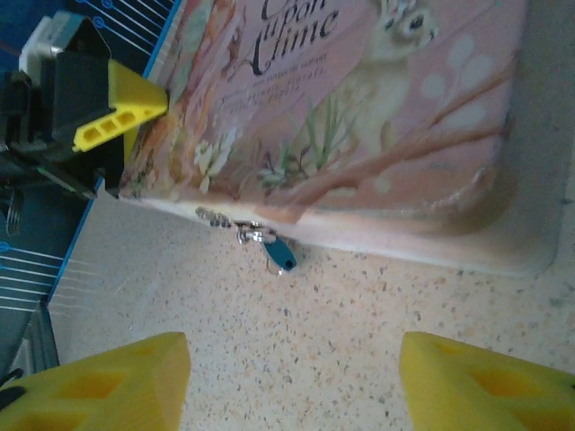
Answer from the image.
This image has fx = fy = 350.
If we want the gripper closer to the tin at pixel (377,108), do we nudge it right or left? right
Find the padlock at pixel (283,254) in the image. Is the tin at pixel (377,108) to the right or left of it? right
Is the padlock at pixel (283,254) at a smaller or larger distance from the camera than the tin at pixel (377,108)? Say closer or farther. farther
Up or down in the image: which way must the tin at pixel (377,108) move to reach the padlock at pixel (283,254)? down
